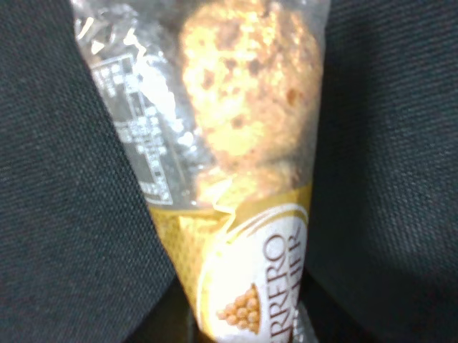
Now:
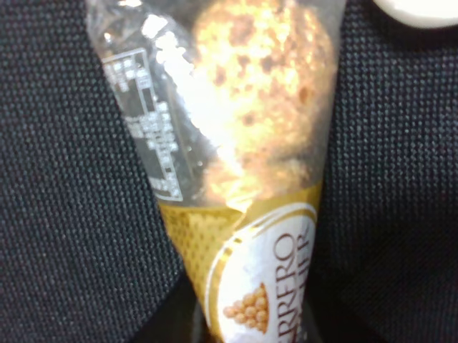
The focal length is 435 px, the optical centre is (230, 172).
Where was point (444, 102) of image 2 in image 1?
out of view
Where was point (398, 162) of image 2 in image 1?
out of view
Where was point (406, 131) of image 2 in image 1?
out of view
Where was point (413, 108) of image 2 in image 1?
out of view
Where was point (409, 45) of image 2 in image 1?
out of view
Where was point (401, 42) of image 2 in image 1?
out of view
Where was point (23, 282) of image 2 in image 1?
out of view
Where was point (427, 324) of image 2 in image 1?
out of view
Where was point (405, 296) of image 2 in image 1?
out of view
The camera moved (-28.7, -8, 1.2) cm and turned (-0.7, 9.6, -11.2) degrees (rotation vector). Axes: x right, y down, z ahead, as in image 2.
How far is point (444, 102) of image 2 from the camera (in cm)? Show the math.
Same point in image 1: out of view, so can't triangulate
Estimated depth: about 11.2 cm
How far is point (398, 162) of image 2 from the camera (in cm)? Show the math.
Same point in image 1: out of view, so can't triangulate
Estimated depth: about 11.6 cm
